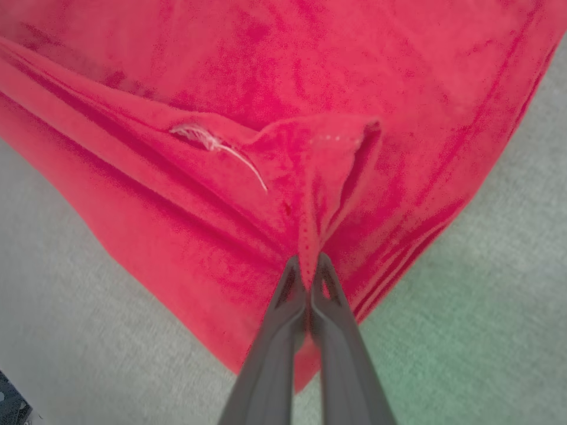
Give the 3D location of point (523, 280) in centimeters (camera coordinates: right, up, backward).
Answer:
(9.8, -2.8, -11.0)

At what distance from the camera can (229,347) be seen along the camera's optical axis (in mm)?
133

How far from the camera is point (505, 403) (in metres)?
0.107

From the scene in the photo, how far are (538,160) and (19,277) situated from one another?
0.292 m

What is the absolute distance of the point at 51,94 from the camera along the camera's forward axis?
165 millimetres

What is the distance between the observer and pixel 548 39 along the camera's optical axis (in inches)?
4.54

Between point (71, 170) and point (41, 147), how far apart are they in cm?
2.8

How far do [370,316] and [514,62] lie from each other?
129 mm

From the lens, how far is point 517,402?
0.349 ft

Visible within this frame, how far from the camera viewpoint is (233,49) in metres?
0.149

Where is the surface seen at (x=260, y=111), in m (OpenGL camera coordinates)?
(-0.011, 0.049, -0.141)

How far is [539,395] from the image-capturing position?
4.12 inches

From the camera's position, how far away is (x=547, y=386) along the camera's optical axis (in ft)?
0.342

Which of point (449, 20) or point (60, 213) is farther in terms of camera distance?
point (60, 213)

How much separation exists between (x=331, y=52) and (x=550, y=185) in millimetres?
113

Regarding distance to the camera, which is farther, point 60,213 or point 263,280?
point 60,213

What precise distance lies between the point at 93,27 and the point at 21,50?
0.046 meters

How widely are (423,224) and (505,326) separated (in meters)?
0.053

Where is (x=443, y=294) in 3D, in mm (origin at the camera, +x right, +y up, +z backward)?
(67, -34, -117)

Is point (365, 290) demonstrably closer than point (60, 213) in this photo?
Yes

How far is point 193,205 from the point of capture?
0.461 ft
